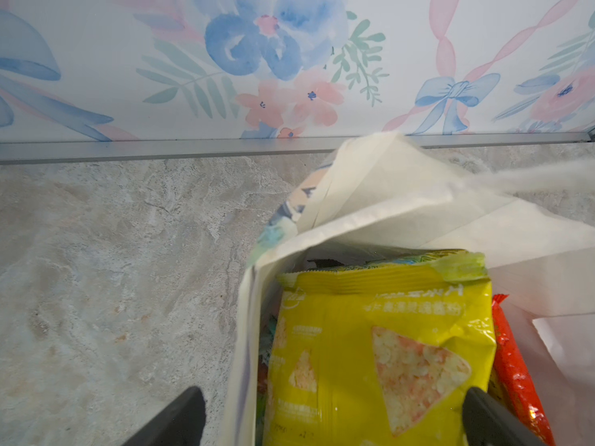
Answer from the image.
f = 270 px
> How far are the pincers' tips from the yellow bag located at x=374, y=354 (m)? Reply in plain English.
The separation between the fingertips and the yellow bag located at x=374, y=354 measures 0.035 meters.
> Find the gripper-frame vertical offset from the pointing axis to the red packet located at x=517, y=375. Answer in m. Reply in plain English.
The up/down move of the end effector in its own frame that lines it up with the red packet located at x=517, y=375 is 0.040 meters down.
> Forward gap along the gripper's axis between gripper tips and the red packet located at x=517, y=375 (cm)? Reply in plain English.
For the fingertips to be even with the red packet located at x=517, y=375, the arm must advance 4.2 centimeters.
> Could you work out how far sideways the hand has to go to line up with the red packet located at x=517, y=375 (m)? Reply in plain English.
Relative to the jaws, the side-to-side position of the red packet located at x=517, y=375 is 0.102 meters right.
